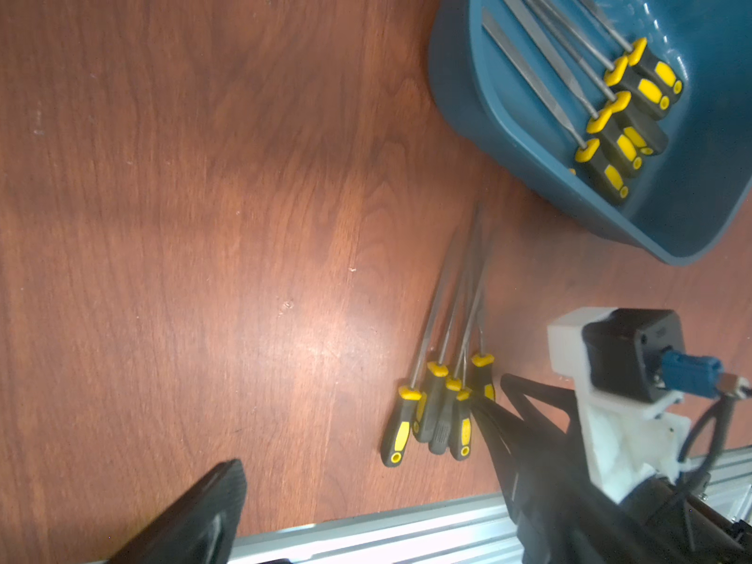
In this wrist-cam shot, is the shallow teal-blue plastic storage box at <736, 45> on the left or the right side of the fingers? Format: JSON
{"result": "right"}
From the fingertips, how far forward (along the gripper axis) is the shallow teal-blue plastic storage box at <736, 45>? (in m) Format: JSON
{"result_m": 0.202}
